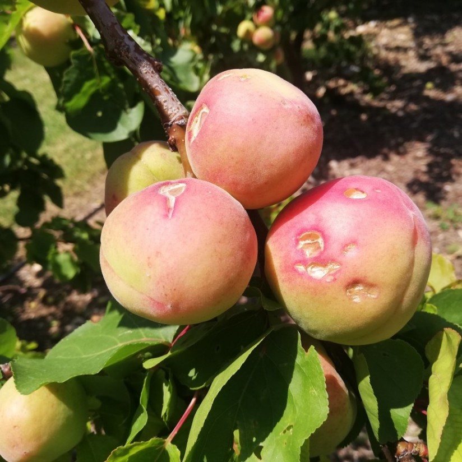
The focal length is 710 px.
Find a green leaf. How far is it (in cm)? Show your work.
Pixel: (93, 348)
Edges: (15, 377), (176, 326)
Size in the image = sqrt((176 - 15)^2 + (377 - 326)^2) = 169 px
Physical size ≈ 6.0 cm
Distance from the camera = focal length * physical size / size in the image = 710 * 6.0 / 169 = 25.2 cm
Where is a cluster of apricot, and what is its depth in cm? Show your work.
Pixel: (305, 248)
Edges: (128, 153), (411, 313)
Size in the image = sqrt((411 - 128)^2 + (313 - 153)^2) = 325 px
Physical size ≈ 9.5 cm
Distance from the camera = focal length * physical size / size in the image = 710 * 9.5 / 325 = 20.8 cm
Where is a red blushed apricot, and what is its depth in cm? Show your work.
Pixel: (349, 260)
Edges: (326, 339), (374, 178)
Size in the image = sqrt((374 - 326)^2 + (339 - 178)^2) = 168 px
Physical size ≈ 4.9 cm
Distance from the camera = focal length * physical size / size in the image = 710 * 4.9 / 168 = 20.7 cm
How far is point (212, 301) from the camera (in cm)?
20.0
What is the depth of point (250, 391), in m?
0.224
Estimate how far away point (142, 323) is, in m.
0.259
